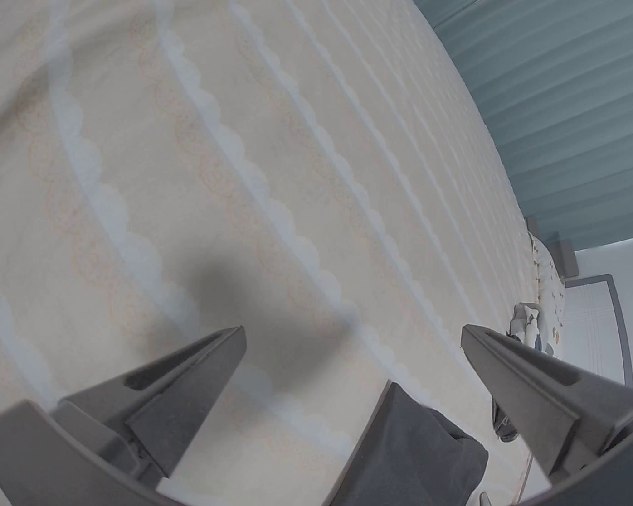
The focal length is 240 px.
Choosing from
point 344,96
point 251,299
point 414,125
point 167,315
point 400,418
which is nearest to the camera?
point 167,315

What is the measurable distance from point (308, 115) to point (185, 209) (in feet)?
0.397

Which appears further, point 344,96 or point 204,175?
point 344,96

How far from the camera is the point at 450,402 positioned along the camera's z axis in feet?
0.799

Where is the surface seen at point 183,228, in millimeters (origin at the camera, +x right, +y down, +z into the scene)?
(-69, -11, 115)

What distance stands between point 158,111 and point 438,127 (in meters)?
0.415

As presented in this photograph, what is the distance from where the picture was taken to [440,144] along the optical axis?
335 mm

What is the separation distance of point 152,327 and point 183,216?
0.056m

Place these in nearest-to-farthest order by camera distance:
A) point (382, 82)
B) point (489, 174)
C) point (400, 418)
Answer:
point (400, 418) → point (382, 82) → point (489, 174)

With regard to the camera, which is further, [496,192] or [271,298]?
[496,192]

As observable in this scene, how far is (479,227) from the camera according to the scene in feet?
1.271

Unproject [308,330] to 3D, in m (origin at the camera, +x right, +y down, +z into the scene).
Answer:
(-0.006, 0.050, 0.151)

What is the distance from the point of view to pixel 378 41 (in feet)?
0.901

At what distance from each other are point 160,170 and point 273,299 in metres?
0.094

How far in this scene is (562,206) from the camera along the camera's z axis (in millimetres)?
974

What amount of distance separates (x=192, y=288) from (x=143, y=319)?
28 mm

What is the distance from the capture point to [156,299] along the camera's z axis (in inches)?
4.11

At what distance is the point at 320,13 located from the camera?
199 millimetres

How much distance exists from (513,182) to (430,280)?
1428 millimetres

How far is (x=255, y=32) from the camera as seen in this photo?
147 millimetres

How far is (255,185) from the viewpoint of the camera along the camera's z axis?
0.141 metres

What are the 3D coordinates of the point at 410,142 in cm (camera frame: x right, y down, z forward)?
(11.9, -14.2, 26.6)

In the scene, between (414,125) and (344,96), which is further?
(414,125)
